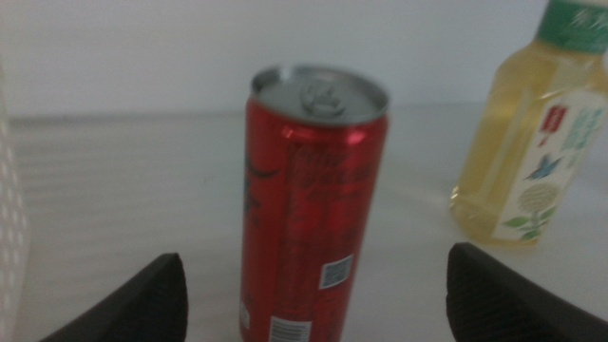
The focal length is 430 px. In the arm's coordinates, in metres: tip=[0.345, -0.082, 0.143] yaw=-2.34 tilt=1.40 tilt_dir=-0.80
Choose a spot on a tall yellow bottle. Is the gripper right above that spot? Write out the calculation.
Tall yellow bottle: pixel (527, 142)
Spot straight below the gripper: below the image
Error right in the image ≈ 0.145 m
Error up in the image ≈ 0.159 m
Image right, in the arm's axes = (cos(yaw), sin(yaw)) = (cos(-2.34), sin(-2.34)) = (-0.696, -0.718)
Image up, in the arm's axes = (-sin(yaw), cos(yaw)) = (0.718, -0.696)
Move = error right × image right + error up × image up = 0.145 × (-0.696, -0.718) + 0.159 × (0.718, -0.696) = (0.013, -0.215) m
New position = tip + move = (0.345, -0.082) + (0.013, -0.215) = (0.358, -0.297) m
Distance to move = √(0.013² + (-0.215)²) = 0.215 m
Lined up (within 0.02 m)? 0.215 ≥ 0.02, so no
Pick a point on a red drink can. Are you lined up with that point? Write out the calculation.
Red drink can: pixel (313, 200)
Spot straight below the gripper: below the image
Error right in the image ≈ 0.002 m
Error up in the image ≈ 0.050 m
Image right, in the arm's axes = (cos(yaw), sin(yaw)) = (cos(-2.34), sin(-2.34)) = (-0.696, -0.718)
Image up, in the arm's axes = (-sin(yaw), cos(yaw)) = (0.718, -0.696)
Move = error right × image right + error up × image up = 0.002 × (-0.696, -0.718) + 0.050 × (0.718, -0.696) = (0.035, -0.036) m
New position = tip + move = (0.345, -0.082) + (0.035, -0.036) = (0.380, -0.118) m
Distance to move = √(0.035² + (-0.036)²) = 0.050 m
Lined up (within 0.02 m)? 0.050 ≥ 0.02, so no
